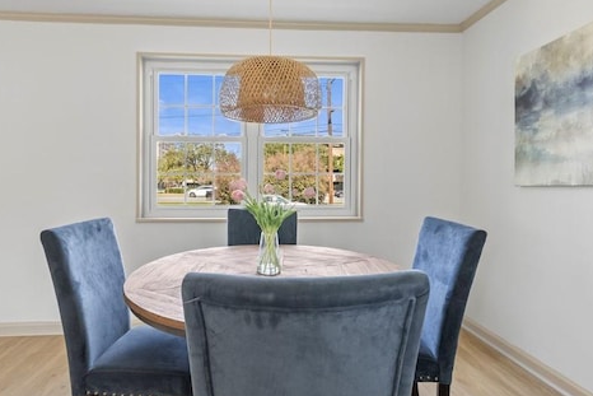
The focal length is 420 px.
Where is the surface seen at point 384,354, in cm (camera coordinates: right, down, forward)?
(19, 34, 92)

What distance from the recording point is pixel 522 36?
2.69m

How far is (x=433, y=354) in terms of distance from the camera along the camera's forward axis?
165cm

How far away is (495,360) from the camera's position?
9.17ft

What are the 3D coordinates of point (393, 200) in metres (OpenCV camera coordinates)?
(0.78, 0.02, 3.41)

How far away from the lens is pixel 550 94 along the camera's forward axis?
2.41 m

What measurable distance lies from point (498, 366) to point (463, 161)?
60.4 inches

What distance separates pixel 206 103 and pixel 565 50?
2.40 meters

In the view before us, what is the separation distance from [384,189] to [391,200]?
0.35 feet

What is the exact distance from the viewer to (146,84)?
10.6 ft

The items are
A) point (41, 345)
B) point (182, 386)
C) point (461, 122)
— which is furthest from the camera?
point (461, 122)

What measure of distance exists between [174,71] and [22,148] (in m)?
1.28

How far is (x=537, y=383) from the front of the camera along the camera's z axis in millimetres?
2477

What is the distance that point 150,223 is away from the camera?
317 centimetres

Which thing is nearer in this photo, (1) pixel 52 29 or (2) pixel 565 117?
(2) pixel 565 117

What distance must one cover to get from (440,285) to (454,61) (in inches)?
92.0

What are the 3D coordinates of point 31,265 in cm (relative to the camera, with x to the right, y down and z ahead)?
(-199, 50, 305)

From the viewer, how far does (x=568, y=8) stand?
2314mm

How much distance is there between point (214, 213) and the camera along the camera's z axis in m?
3.33

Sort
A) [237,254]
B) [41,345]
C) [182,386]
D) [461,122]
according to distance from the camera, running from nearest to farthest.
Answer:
1. [182,386]
2. [237,254]
3. [41,345]
4. [461,122]

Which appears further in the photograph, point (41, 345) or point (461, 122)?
point (461, 122)

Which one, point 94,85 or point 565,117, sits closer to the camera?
point 565,117

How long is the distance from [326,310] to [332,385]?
0.19m
